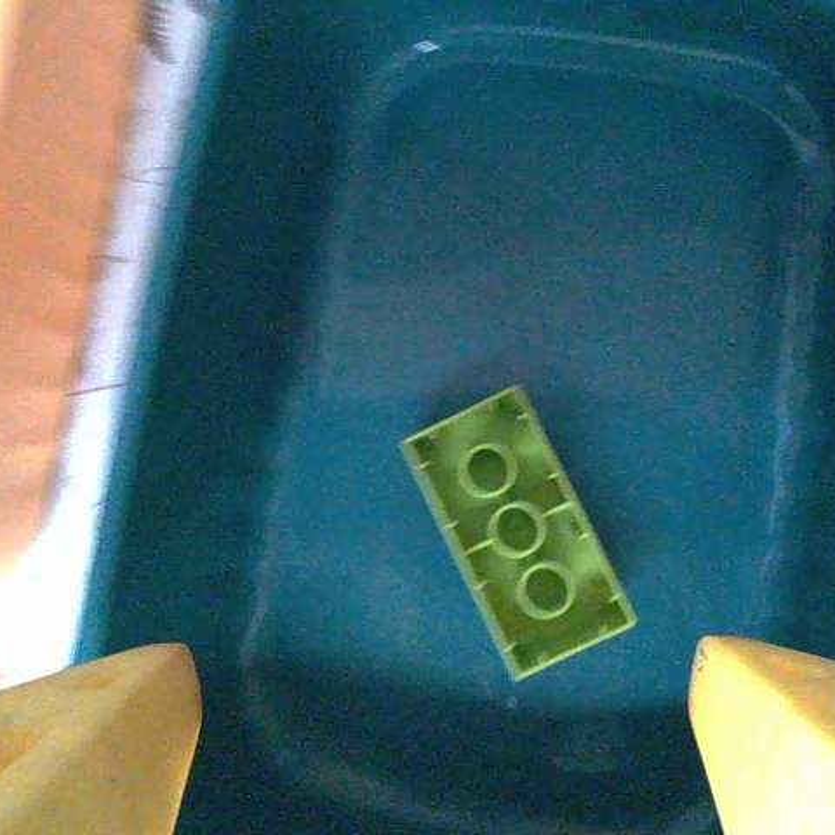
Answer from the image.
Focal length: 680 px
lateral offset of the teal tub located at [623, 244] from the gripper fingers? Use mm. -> 52 right
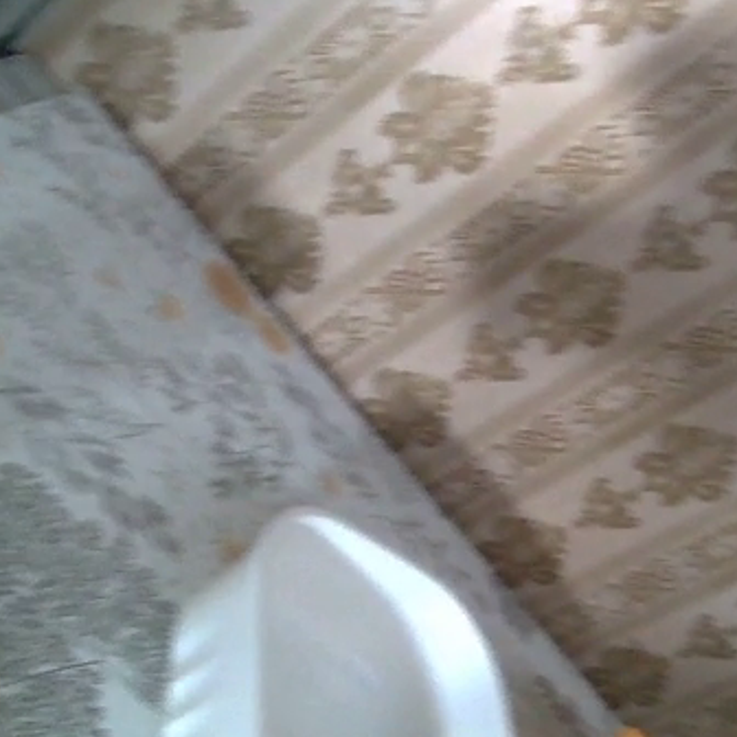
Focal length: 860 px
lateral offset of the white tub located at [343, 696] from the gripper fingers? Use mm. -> 27 left
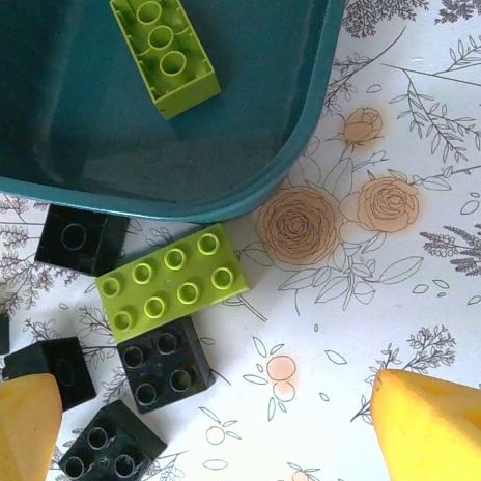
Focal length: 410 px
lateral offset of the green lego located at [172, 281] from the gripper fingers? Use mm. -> 18 left
